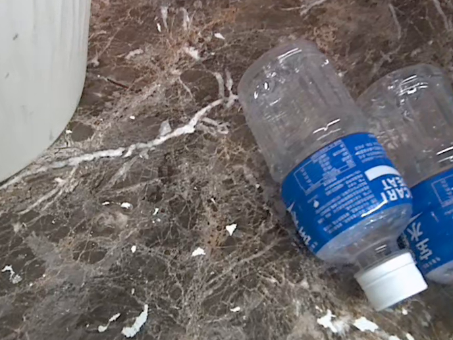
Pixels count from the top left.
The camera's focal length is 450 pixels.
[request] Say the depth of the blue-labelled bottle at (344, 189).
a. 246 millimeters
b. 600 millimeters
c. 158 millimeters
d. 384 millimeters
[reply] a
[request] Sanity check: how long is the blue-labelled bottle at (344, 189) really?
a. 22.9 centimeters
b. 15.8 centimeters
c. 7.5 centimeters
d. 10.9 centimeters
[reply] b
